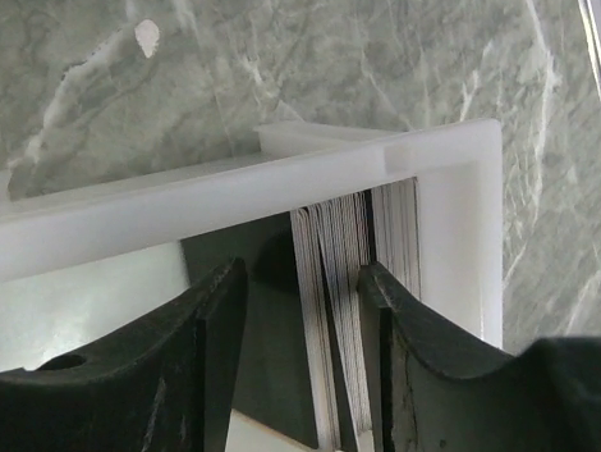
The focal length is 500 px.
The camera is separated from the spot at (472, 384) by 4.3 centimeters.
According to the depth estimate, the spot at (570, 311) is 29.3 centimeters from the camera.
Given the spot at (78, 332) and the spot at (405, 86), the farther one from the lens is the spot at (405, 86).
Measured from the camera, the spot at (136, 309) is 17.8 centimeters away.
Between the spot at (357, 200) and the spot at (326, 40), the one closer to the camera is the spot at (357, 200).
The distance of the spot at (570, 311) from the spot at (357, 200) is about 22.3 centimeters.
